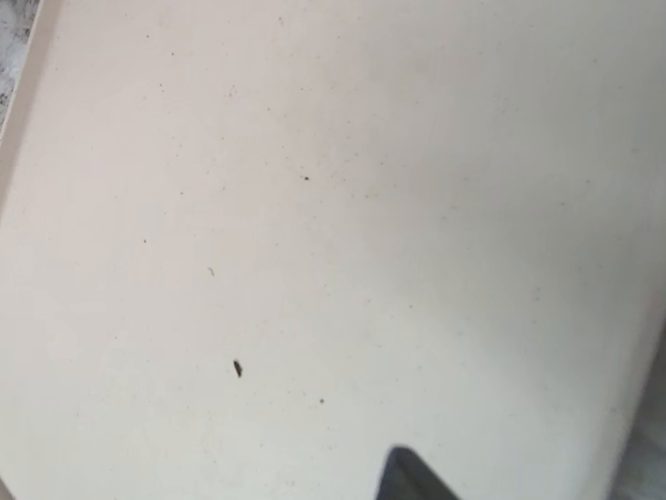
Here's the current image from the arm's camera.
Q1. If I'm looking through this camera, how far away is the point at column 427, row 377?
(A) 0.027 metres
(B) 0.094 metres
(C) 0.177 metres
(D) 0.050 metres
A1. C

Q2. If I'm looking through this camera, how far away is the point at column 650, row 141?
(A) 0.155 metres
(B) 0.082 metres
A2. A

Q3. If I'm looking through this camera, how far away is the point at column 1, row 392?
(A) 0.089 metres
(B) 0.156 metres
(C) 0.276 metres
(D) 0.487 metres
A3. C

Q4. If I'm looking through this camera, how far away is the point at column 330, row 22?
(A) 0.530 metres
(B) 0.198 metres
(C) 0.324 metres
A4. B

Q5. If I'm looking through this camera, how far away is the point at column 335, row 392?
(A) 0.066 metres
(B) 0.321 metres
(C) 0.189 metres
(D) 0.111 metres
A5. C

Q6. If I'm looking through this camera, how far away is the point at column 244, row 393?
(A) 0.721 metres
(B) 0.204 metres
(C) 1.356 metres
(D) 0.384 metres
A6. B

